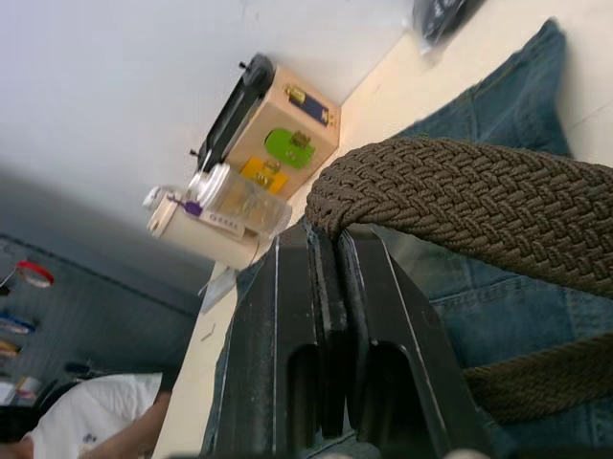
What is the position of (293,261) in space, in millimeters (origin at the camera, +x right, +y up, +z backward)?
(-2, -7, -70)

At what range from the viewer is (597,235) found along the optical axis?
79 millimetres

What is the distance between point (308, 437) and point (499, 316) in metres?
0.18

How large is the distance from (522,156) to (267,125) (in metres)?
0.50

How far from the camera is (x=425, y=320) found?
0.06 meters

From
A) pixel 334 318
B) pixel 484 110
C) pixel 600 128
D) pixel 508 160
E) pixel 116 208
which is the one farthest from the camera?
pixel 116 208

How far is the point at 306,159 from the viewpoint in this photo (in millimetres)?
581

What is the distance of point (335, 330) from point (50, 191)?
101.0 centimetres

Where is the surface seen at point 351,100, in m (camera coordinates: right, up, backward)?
(0.078, 0.205, -0.612)

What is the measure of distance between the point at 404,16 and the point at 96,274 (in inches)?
32.91

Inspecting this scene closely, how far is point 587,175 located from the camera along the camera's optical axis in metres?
0.08

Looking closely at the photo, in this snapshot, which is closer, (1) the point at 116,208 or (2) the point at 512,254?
(2) the point at 512,254

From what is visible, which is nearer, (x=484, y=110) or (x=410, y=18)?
(x=484, y=110)

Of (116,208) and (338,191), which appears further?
(116,208)

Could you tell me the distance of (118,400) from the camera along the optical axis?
0.96 metres

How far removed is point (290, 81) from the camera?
0.59 m

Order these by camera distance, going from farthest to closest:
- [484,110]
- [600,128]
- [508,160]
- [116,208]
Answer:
[116,208] → [484,110] → [600,128] → [508,160]

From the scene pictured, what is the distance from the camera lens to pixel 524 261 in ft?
0.26

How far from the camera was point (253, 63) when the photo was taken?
578 mm

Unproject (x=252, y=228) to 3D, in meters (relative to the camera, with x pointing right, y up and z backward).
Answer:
(-0.080, -0.004, -0.582)

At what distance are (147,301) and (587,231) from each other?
3.128 feet

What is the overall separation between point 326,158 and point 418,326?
1.747ft

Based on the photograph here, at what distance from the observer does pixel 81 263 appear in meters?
0.89
